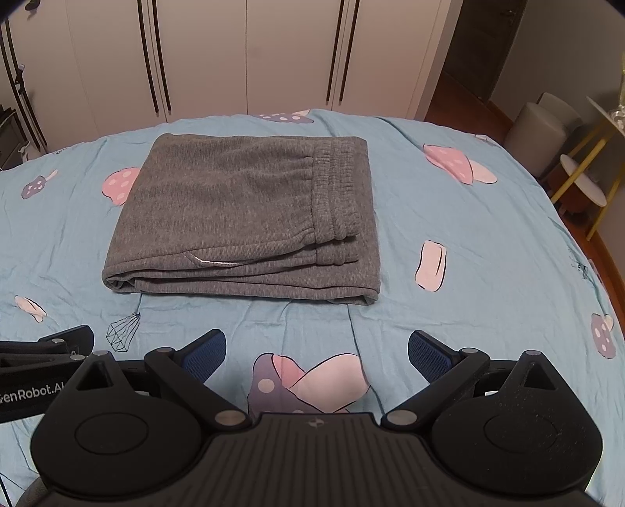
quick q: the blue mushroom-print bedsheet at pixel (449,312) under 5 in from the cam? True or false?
false
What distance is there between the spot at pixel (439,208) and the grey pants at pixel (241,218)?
~11.8 in
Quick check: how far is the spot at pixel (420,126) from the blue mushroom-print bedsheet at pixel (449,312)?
~17.8 in
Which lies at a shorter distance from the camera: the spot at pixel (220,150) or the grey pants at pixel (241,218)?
the grey pants at pixel (241,218)
